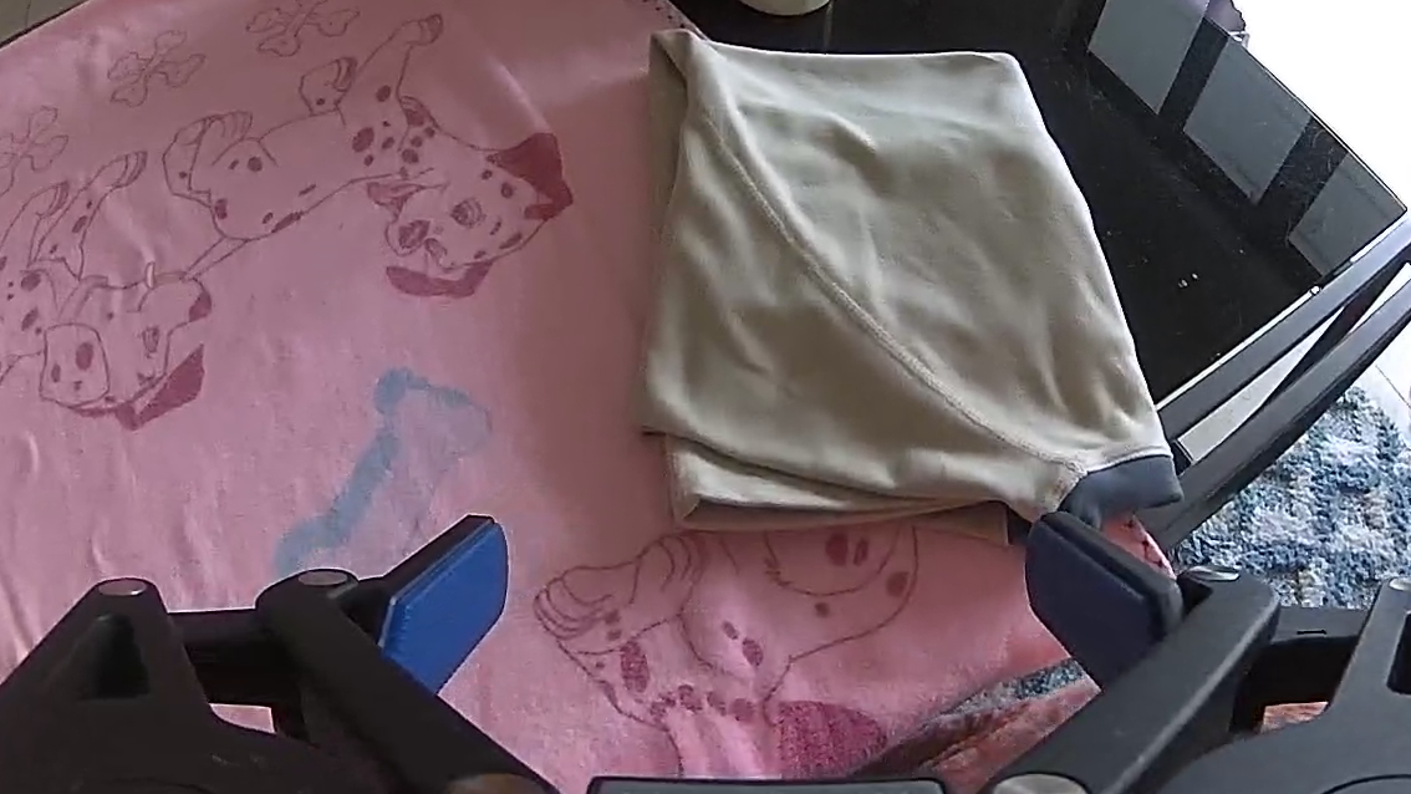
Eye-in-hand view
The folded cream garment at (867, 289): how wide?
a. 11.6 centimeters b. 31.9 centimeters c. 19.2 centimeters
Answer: c
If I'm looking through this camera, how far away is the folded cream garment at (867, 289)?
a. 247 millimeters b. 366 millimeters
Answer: b
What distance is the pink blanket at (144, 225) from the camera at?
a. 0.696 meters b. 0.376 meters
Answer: b
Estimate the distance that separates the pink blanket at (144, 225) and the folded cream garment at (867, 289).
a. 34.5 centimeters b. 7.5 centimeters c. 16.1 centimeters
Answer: a
